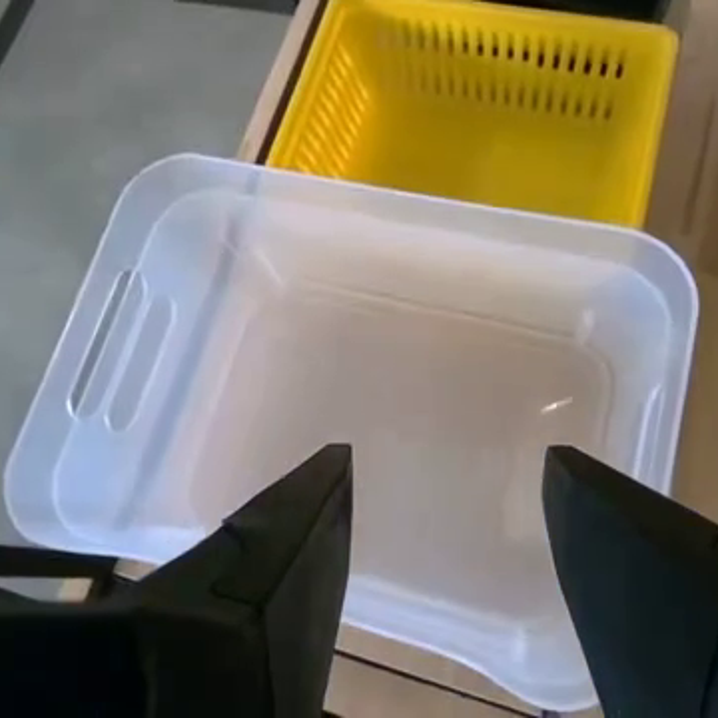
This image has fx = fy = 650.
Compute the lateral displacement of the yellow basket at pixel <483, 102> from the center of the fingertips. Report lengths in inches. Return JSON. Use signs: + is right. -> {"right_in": 1.3}
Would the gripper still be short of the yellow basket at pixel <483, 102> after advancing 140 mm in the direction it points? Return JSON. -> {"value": true}
